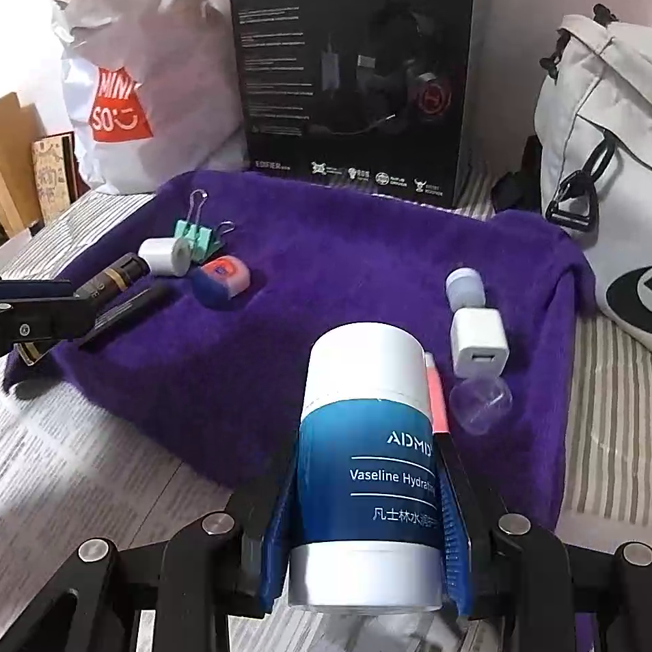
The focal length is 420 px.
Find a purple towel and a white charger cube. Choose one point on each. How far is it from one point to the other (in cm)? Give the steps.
Purple towel: at (211, 383), depth ≈ 22.6 cm
White charger cube: at (480, 348), depth ≈ 20.9 cm
Gap in the image plane ≈ 14.7 cm
Depth gap = 22.6 - 20.9 = 1.7 cm
Straight-line distance = sqrt(gap in the image plane^2 + depth gap^2) = sqrt(14.7^2 + 1.7^2) = 14.8 cm
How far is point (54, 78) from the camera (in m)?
0.509
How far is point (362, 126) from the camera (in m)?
0.325
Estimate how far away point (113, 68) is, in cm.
25.4
